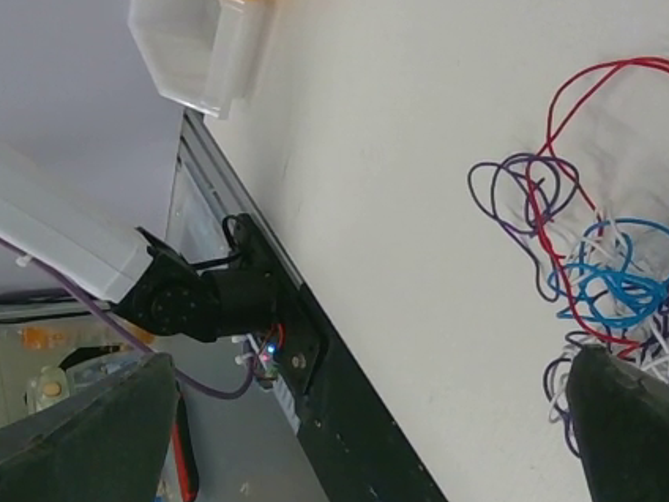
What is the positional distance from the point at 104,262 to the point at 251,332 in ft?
0.492

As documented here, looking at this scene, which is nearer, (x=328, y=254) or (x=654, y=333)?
(x=654, y=333)

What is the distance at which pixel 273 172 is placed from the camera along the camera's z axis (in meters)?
0.638

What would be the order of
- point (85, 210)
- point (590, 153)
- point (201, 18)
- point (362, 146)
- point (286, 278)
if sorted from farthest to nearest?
point (201, 18), point (286, 278), point (85, 210), point (362, 146), point (590, 153)

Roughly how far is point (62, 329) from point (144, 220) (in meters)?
0.187

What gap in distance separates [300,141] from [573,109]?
300 mm

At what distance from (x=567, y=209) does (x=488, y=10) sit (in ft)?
0.419

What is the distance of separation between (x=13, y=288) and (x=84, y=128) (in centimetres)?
23.8

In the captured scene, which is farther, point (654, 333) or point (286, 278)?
point (286, 278)

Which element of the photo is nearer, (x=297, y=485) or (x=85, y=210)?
(x=85, y=210)

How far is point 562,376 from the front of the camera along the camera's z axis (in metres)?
0.348

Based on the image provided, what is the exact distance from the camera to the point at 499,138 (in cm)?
38.3

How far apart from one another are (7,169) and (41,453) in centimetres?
45.6

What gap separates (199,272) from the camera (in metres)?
0.627

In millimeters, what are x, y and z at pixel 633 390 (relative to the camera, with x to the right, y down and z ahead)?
(50, 23, 110)

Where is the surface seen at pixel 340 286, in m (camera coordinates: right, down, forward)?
(0.005, 0.029, 0.542)

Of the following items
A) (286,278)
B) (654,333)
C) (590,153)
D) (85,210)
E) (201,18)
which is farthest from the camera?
(201,18)

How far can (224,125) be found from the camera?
0.734m

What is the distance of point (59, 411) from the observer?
10.8 cm

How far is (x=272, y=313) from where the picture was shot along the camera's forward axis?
2.055 ft

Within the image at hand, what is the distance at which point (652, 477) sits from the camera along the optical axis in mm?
100

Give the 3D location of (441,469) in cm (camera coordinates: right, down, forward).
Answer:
(7.1, 14.5, 44.1)

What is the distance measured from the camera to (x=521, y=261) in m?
0.372
